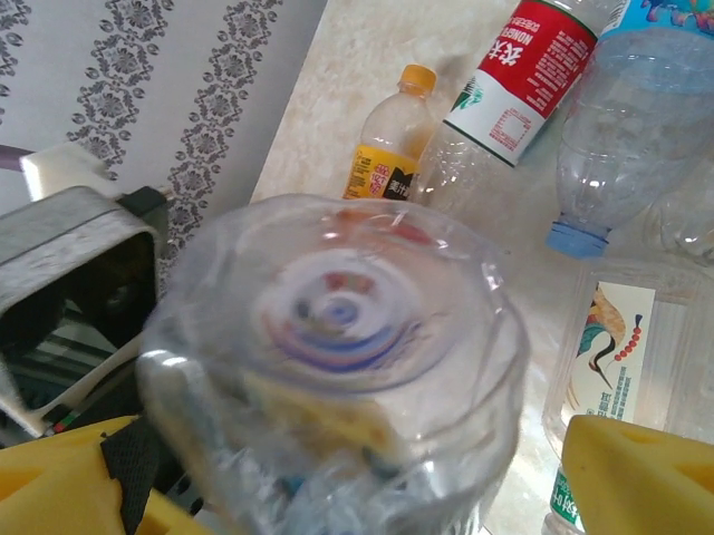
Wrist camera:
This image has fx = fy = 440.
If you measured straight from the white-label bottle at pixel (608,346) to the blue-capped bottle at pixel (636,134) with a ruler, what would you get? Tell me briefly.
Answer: The distance is about 11.4 centimetres.
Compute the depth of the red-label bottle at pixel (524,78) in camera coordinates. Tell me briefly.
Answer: It's about 27.4 centimetres away.
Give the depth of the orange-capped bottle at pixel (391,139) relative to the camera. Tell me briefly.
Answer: Around 36.9 centimetres.
